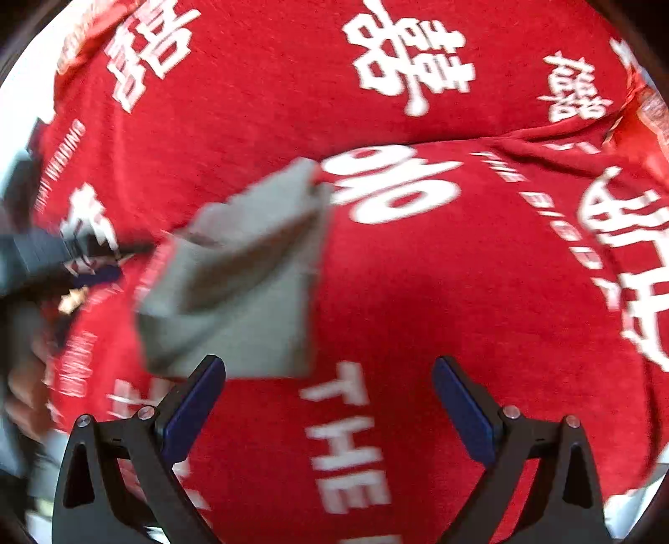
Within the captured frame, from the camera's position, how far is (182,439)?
2.61 inches

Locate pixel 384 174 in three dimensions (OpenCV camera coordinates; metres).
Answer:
(0.074, -0.147, 0.315)

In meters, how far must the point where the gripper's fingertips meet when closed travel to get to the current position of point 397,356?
0.06

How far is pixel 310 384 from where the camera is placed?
174mm

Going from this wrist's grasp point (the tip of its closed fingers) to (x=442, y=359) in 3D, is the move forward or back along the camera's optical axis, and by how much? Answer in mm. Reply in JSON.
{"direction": "back", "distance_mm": 24}

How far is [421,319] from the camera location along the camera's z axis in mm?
174

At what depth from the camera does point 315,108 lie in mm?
304

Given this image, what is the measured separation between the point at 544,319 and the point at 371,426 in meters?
0.14

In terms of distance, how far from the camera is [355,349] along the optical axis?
179 mm

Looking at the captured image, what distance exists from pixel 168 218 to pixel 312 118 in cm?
35.3

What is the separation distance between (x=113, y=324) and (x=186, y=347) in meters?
0.39

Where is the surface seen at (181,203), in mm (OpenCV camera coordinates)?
(-284, -158, 420)

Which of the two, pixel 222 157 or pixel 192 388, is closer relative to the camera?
pixel 192 388

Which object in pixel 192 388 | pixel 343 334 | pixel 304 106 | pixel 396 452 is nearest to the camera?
pixel 192 388

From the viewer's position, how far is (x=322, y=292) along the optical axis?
221 millimetres

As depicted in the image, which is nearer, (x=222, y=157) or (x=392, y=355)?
(x=392, y=355)

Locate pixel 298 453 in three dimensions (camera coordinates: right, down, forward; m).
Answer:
(-0.021, 0.115, 0.149)

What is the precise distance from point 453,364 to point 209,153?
0.43m

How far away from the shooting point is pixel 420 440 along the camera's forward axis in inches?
5.10

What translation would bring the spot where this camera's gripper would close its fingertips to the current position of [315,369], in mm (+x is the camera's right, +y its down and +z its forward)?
(-11, 24, 51)

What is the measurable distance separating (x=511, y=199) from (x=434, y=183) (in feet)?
0.31

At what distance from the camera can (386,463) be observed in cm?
12.8

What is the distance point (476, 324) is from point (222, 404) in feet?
0.68

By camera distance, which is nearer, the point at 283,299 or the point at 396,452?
the point at 396,452

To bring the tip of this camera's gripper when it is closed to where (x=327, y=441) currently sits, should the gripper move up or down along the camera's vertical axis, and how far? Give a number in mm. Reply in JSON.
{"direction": "down", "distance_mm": 66}

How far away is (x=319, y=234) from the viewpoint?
264mm

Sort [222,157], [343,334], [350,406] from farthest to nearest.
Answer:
[222,157]
[343,334]
[350,406]
